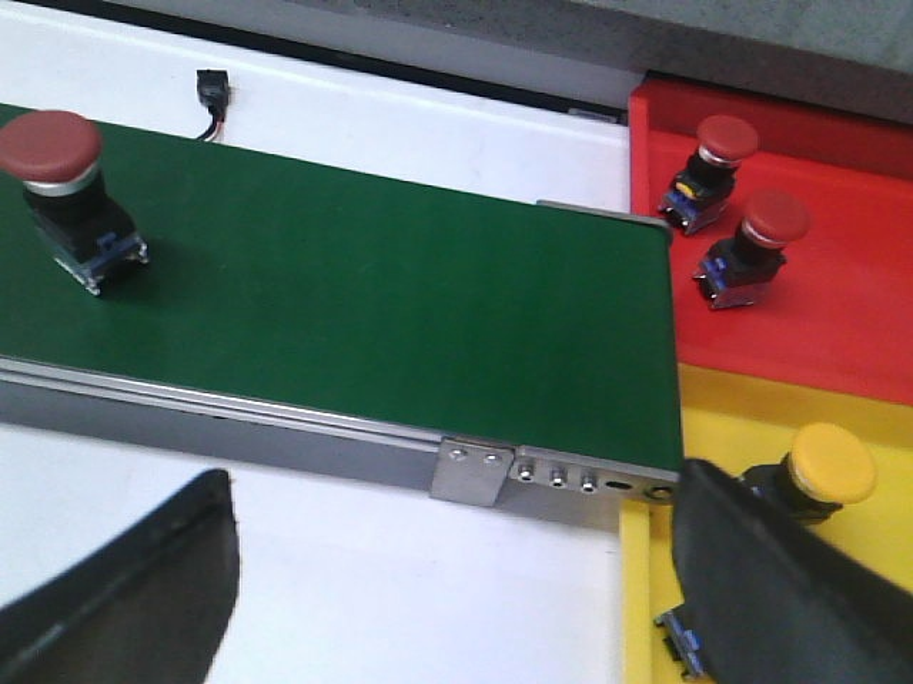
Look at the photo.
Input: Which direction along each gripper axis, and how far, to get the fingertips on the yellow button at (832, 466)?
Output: Right 6.4 inches, then down 3.8 inches, then forward 6.9 inches
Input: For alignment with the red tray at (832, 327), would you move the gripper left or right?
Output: Right
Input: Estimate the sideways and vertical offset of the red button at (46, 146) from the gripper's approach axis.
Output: Left 6.4 inches, then up 1.5 inches
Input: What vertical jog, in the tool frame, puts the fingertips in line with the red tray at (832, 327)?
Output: Down 3.5 inches
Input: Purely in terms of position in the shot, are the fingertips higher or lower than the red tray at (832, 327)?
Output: Lower
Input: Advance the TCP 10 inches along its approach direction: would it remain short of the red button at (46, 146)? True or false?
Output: False
